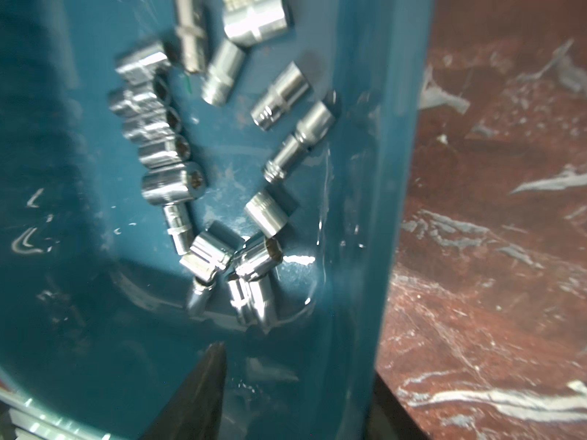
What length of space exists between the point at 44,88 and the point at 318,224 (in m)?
0.149

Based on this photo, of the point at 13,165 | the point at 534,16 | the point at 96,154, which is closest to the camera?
the point at 534,16

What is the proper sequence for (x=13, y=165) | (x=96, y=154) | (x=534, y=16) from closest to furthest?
1. (x=534, y=16)
2. (x=13, y=165)
3. (x=96, y=154)

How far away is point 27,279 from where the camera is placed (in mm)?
116

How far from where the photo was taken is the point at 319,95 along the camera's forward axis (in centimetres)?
10.4

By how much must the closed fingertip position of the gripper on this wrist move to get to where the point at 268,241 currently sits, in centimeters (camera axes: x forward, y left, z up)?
(2.7, 0.9, 3.9)

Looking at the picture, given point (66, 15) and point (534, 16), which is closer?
point (534, 16)

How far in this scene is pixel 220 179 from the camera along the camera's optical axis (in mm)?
124

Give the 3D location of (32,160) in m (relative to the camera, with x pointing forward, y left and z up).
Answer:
(0.115, 0.129, 0.027)

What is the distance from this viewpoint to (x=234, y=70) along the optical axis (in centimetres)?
10.2

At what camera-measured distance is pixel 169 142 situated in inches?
4.49

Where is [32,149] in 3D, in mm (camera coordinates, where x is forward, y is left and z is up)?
(115, 129, 33)

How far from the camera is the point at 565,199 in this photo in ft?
0.341

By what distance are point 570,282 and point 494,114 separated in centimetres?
7.8

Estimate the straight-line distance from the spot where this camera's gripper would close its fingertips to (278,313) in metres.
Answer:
0.045

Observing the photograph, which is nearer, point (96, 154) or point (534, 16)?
point (534, 16)

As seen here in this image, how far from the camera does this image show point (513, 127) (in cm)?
9.9

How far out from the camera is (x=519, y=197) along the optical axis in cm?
10.6

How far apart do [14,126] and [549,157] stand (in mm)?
229

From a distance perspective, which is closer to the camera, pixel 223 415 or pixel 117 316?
pixel 223 415

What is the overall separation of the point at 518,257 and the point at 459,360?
0.059m

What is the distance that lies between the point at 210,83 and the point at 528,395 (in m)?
0.211

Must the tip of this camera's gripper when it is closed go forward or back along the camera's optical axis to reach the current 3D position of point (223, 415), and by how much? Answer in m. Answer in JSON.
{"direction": "forward", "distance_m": 0.021}

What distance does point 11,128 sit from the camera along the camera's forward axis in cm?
10.7

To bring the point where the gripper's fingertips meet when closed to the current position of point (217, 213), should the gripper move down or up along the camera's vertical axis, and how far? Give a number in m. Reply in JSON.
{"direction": "up", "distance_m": 0.053}

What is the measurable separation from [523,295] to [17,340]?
0.235 metres

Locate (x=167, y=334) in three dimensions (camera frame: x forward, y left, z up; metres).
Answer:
(0.145, 0.075, -0.064)
